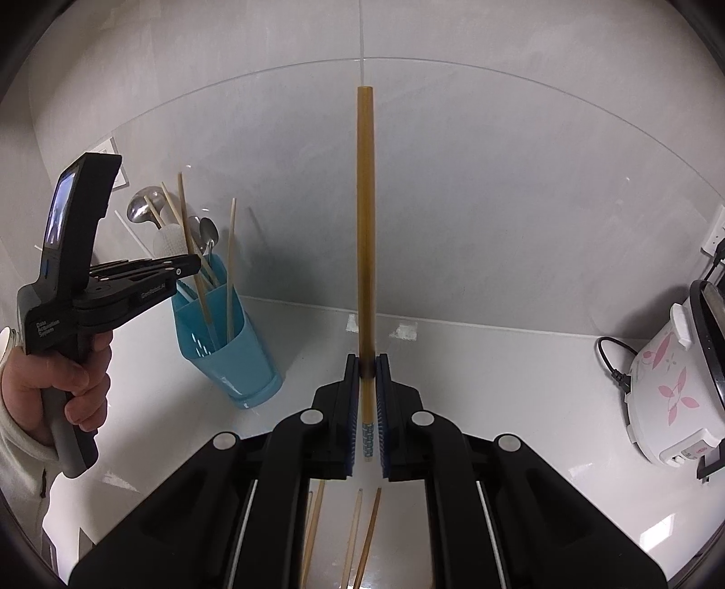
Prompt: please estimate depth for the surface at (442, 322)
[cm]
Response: 41.3 centimeters from the camera.

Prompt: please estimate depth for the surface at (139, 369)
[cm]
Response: 35.1 centimeters from the camera.

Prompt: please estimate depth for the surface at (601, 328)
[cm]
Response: 35.7 centimeters from the camera.

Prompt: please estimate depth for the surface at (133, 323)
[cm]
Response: 41.5 centimeters from the camera.

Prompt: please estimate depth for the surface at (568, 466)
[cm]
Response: 24.6 centimeters from the camera.

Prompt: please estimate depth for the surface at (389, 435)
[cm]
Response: 7.6 centimeters from the camera.

